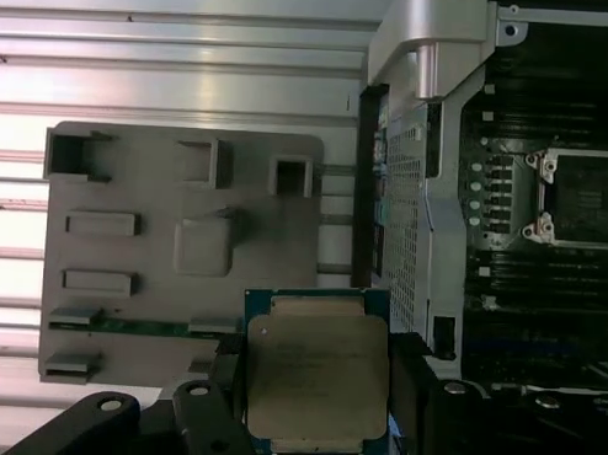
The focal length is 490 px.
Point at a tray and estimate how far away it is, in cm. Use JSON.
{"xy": [142, 235], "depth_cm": 38.7}
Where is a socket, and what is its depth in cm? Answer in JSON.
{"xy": [591, 199], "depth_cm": 37.2}
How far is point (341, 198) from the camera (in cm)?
39.4
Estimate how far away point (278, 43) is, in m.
0.40
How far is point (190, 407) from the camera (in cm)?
10.3
